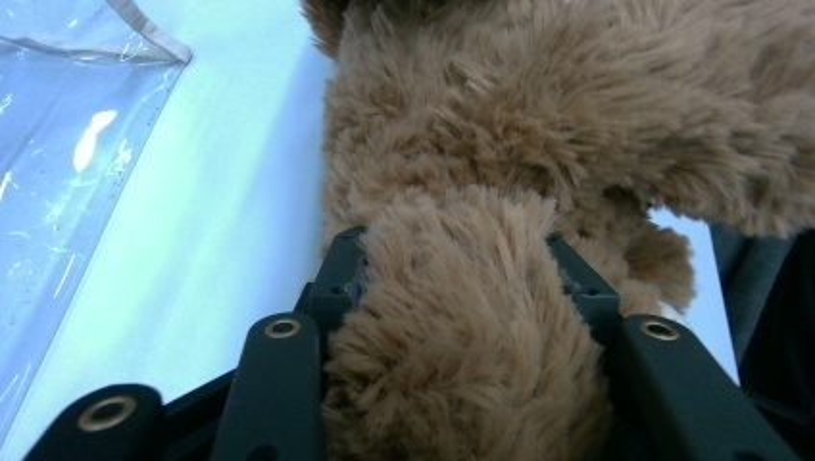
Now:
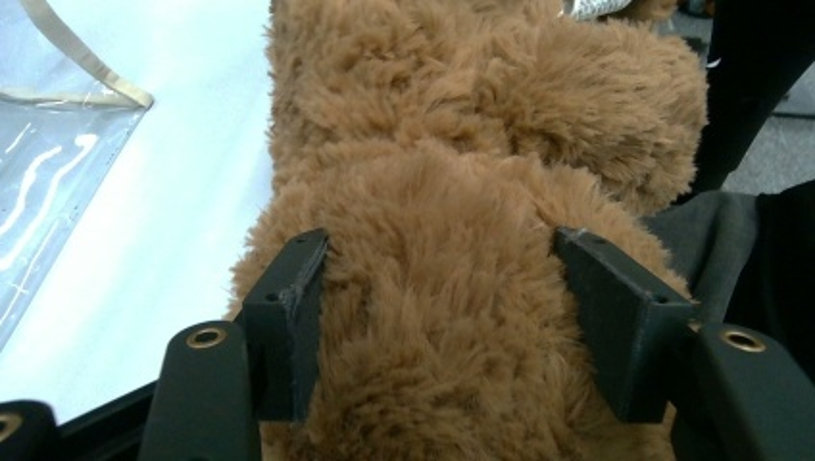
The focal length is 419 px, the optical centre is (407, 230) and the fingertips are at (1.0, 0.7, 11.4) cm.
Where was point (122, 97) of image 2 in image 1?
[159, 50]
